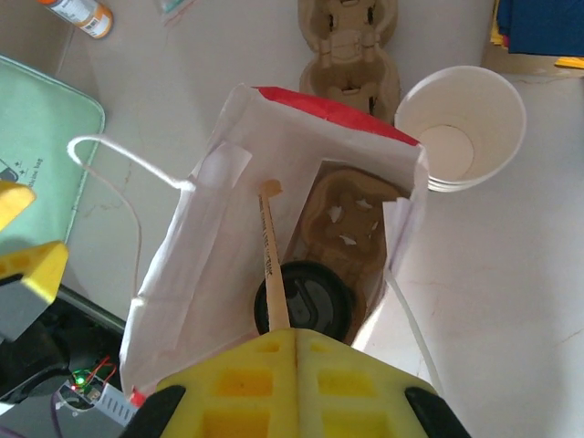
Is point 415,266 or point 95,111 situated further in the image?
point 95,111

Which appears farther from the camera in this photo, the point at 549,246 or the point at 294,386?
the point at 549,246

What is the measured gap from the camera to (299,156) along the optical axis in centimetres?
33.8

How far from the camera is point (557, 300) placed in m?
0.374

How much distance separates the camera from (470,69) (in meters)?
0.261

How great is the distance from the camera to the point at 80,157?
527mm

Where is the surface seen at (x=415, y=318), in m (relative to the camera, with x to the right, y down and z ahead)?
(0.145, 0.114, 0.413)

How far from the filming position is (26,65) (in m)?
0.417

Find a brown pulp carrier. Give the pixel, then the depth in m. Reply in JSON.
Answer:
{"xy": [350, 214], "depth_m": 0.426}

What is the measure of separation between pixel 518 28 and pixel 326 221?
26.7cm

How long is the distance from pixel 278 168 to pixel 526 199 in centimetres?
27.9

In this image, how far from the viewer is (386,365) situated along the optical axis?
0.072 meters

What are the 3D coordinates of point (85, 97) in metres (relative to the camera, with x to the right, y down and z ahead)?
(-0.286, -0.170, 0.496)

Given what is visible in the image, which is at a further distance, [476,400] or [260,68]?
[260,68]

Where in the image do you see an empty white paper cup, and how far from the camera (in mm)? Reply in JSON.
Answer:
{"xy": [464, 128], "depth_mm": 346}

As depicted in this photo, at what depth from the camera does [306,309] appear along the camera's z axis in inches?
12.27

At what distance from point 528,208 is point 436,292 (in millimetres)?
134

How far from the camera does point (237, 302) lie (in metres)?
0.339

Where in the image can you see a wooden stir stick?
[271,265]

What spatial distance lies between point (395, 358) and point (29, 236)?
51.1 cm

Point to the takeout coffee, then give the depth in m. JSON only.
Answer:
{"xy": [308, 301], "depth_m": 0.312}
